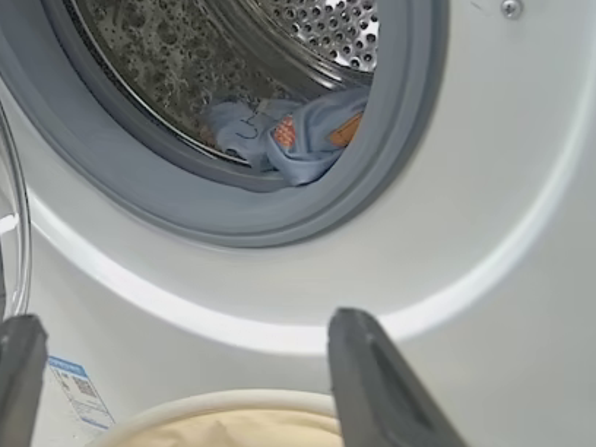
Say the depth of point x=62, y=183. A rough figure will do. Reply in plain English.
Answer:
Close to 56 centimeters.
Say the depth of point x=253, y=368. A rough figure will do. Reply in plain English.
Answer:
Close to 54 centimeters.
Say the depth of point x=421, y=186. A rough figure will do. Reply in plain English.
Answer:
Close to 40 centimeters.
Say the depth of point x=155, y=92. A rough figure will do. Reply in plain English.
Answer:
Close to 59 centimeters.
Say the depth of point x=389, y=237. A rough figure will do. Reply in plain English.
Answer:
Close to 43 centimeters.
